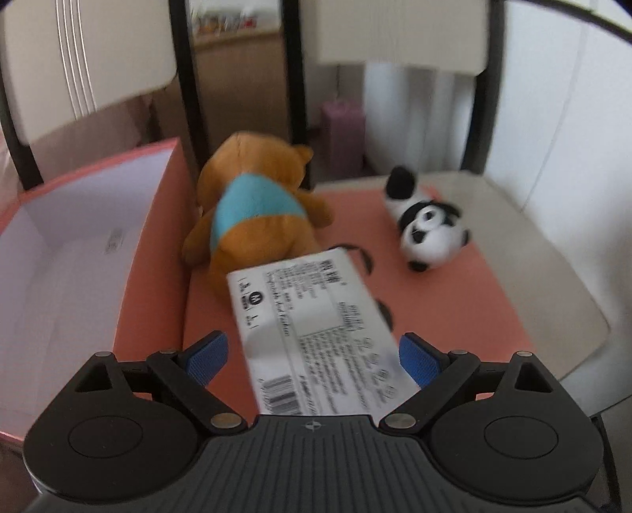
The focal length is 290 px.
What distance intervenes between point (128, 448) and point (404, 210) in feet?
0.906

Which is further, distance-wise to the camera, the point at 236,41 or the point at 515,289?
the point at 236,41

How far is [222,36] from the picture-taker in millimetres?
568

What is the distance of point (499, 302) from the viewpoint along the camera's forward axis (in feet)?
0.799

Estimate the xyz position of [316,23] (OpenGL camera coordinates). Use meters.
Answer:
(0.002, 0.290, -0.266)

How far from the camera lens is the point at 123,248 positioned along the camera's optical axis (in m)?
0.341

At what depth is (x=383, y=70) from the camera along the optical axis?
0.735 meters

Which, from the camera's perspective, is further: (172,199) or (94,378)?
(172,199)

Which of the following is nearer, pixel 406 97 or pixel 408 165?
pixel 406 97

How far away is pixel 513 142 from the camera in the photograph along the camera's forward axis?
37.2 cm

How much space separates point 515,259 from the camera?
1.056 ft

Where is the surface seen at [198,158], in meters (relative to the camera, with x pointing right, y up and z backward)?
(-0.161, 0.149, -0.372)

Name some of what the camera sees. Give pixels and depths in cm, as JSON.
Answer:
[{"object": "open pink box", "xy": [79, 253], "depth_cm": 33.6}, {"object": "pink mat", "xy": [454, 300], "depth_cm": 24.7}]

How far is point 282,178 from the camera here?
0.944ft

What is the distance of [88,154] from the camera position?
48.3 centimetres

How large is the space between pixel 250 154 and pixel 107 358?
24.3 cm

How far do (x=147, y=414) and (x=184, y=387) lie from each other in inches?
0.59

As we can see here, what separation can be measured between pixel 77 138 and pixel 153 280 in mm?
538
